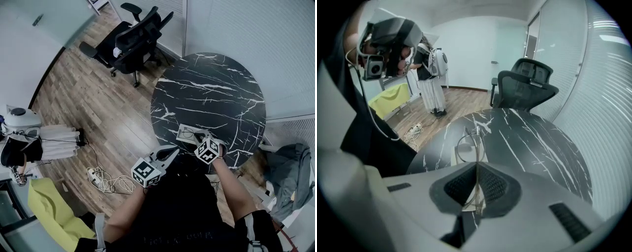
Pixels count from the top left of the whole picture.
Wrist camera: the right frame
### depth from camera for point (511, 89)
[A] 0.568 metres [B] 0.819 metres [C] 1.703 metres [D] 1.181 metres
A

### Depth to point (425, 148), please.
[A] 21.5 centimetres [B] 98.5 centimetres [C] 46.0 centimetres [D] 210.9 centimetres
A

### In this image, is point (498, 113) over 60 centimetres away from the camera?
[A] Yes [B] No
B

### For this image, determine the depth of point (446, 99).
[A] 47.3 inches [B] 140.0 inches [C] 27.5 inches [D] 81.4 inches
D

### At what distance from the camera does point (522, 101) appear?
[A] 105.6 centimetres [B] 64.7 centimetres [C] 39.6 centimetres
B

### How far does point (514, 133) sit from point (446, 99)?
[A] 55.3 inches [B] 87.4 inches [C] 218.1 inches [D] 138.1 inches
B

